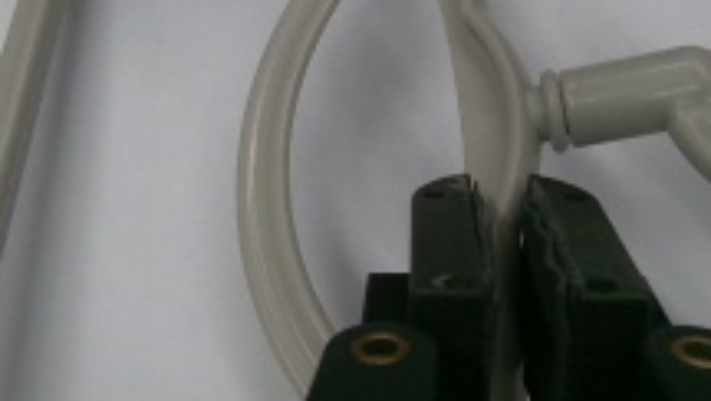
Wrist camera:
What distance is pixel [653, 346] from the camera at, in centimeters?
6.6 cm
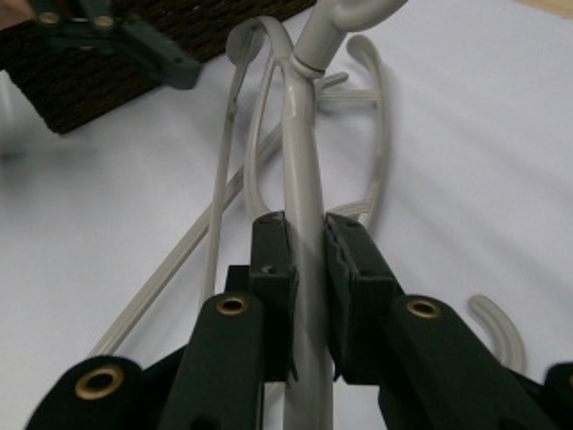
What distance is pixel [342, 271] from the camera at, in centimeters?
8.2 cm
